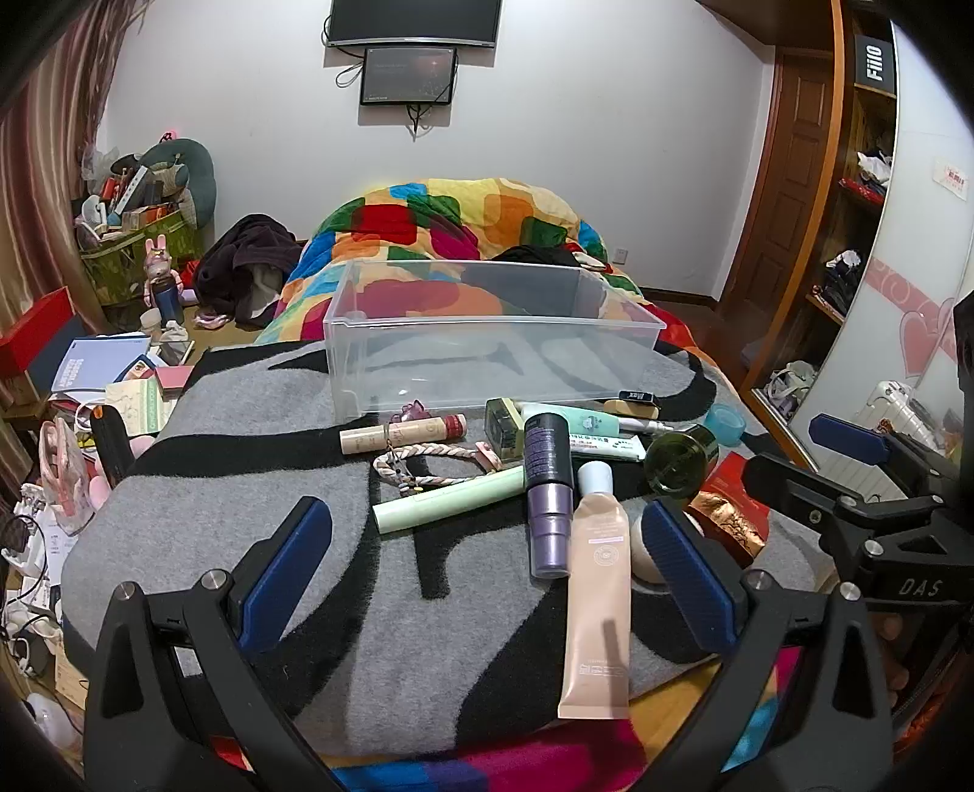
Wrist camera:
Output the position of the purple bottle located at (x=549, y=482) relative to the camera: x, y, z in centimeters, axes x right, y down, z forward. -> (3.1, 4.5, 18.2)
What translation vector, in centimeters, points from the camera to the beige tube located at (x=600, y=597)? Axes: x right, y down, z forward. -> (5.1, 9.3, 14.7)
